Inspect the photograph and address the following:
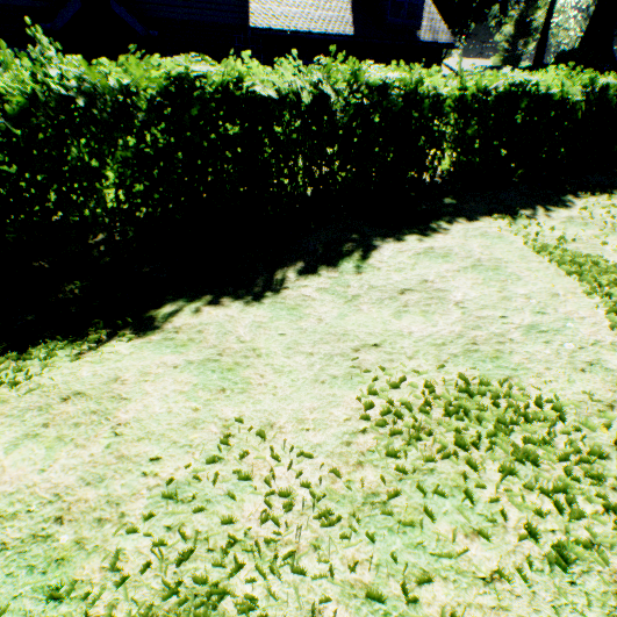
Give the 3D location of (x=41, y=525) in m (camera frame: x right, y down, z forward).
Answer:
(-1.71, 1.39, 2.24)

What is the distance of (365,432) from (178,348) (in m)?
2.18

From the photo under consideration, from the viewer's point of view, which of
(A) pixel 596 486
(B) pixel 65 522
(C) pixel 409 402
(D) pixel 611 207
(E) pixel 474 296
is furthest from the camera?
(D) pixel 611 207

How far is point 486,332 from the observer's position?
4250mm

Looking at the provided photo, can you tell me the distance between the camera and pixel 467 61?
84.7 m

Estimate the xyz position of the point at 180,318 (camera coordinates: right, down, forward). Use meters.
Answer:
(-1.53, 0.14, 4.39)

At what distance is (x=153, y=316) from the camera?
4.48m

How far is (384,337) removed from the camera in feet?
14.0

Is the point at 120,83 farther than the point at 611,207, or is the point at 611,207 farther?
the point at 611,207

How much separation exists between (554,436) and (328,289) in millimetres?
3082

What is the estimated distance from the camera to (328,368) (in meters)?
3.78

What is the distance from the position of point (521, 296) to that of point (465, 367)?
162 centimetres

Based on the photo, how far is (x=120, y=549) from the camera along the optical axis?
212 cm

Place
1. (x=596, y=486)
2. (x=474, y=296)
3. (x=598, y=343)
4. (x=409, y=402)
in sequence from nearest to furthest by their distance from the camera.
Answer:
(x=596, y=486)
(x=409, y=402)
(x=598, y=343)
(x=474, y=296)

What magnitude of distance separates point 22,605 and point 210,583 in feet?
3.33

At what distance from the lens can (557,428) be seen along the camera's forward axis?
309cm

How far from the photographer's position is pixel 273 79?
607cm

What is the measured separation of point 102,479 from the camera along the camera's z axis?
251cm

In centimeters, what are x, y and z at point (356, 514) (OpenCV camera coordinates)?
(31, 138, 240)

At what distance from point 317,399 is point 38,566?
2226 millimetres

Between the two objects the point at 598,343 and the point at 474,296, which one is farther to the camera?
the point at 474,296

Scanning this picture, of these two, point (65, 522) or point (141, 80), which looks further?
point (141, 80)

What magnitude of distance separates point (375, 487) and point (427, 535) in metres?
0.43
